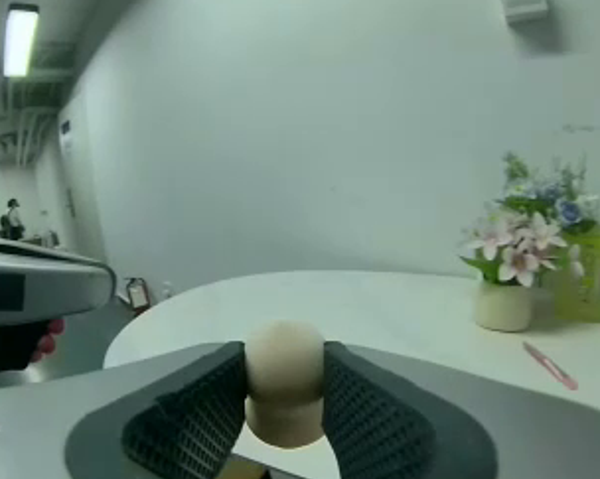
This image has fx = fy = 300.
* **more remote of the point at 56,34 and the point at 149,138:** the point at 56,34
* **depth to the point at 174,162:** 4 ft
* **closer: the point at 350,22 or the point at 452,71:** the point at 452,71
* **measured depth of the point at 141,205:** 6 ft
* **range to the point at 166,166:** 5 ft
